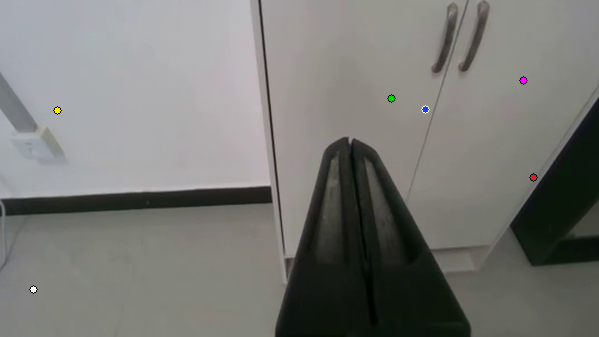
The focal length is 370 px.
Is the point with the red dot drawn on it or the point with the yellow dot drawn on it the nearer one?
the point with the red dot drawn on it
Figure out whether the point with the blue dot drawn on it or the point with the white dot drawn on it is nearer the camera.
the point with the blue dot drawn on it
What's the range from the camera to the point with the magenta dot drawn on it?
about 47.4 cm
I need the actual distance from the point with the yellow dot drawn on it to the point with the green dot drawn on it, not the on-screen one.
about 70.0 cm
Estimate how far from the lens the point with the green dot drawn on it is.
about 47.9 cm
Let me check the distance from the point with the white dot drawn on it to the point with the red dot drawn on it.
about 109.7 cm
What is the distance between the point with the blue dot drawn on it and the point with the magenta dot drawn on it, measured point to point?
about 13.1 cm
